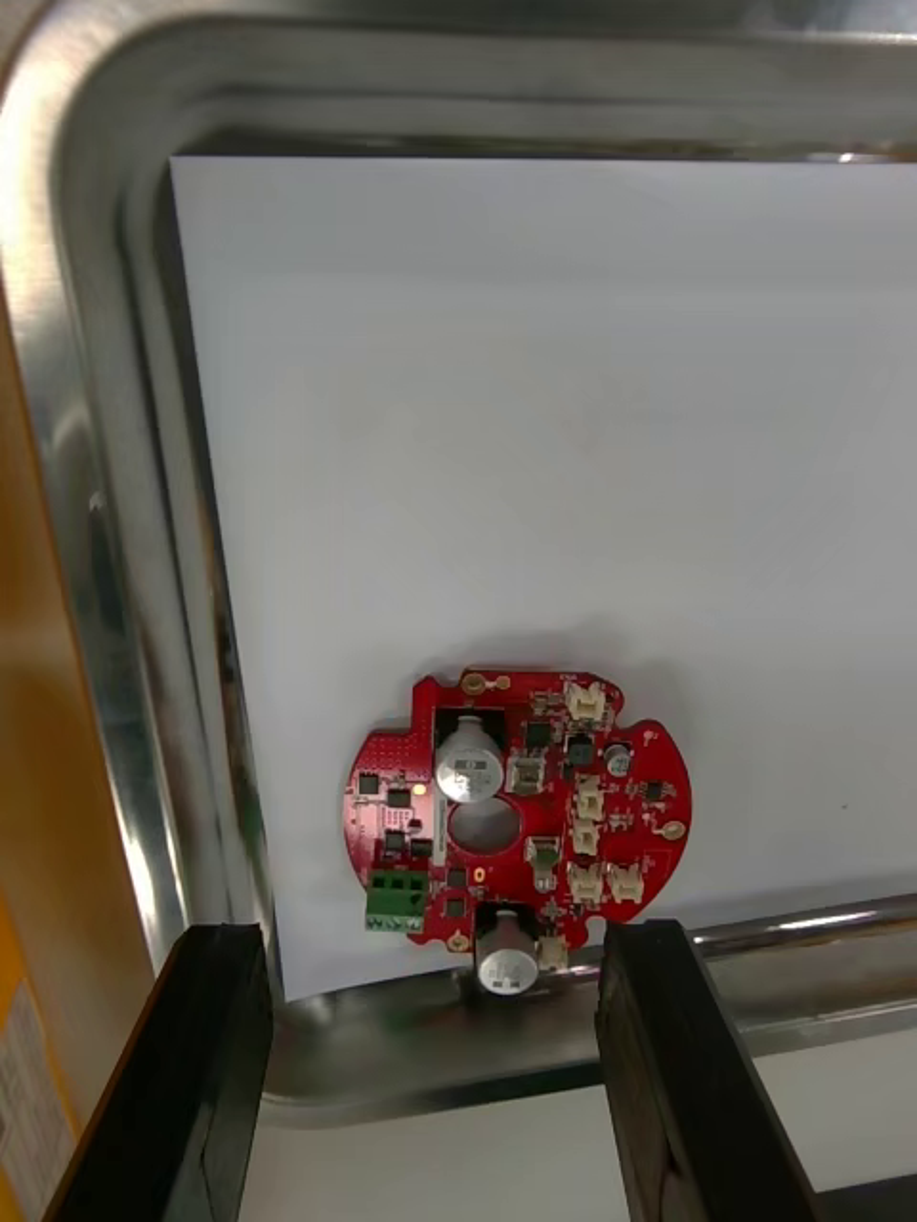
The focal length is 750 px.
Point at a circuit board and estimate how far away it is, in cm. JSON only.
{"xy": [568, 812], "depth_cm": 19.4}
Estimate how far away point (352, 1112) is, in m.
0.199
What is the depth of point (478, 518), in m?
0.173
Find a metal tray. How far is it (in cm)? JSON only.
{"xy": [90, 260], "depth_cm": 12.3}
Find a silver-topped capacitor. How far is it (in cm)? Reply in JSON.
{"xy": [469, 760], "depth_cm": 17.1}
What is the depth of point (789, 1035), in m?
0.216
